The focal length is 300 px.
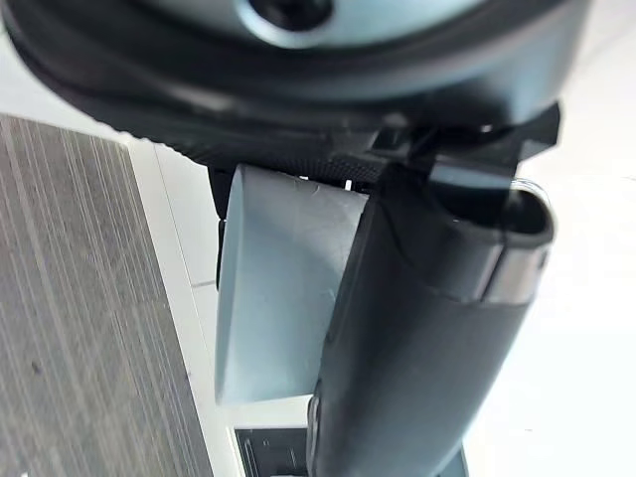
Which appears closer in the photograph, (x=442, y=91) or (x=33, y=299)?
(x=442, y=91)

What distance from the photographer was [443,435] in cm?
6.6

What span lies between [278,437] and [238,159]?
948 millimetres

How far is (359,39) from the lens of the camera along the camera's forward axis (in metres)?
0.04

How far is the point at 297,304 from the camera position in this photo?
0.273 ft

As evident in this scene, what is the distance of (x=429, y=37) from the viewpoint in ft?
0.14

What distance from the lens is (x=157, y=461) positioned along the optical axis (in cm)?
76.8

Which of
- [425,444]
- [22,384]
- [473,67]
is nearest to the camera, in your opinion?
[473,67]

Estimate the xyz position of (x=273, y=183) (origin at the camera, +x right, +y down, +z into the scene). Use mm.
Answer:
(-17, -19, 87)

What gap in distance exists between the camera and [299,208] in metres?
0.09

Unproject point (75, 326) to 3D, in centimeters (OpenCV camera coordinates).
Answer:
(-57.0, 17.0, 66.2)

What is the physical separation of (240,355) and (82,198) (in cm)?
91.3

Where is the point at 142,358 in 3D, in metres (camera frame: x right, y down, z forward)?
(-0.503, 0.288, 0.796)

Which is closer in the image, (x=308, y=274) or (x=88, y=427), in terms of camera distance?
(x=308, y=274)

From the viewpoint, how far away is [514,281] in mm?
52

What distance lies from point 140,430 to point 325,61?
0.97 metres

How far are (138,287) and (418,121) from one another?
0.97 metres

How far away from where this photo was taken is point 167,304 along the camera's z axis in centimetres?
90.1

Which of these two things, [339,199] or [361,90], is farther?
[339,199]

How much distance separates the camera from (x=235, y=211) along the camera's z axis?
0.280 feet

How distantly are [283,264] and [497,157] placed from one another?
0.183 feet

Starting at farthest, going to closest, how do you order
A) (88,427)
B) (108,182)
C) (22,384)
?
(108,182), (88,427), (22,384)

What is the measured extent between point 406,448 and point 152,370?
947 millimetres
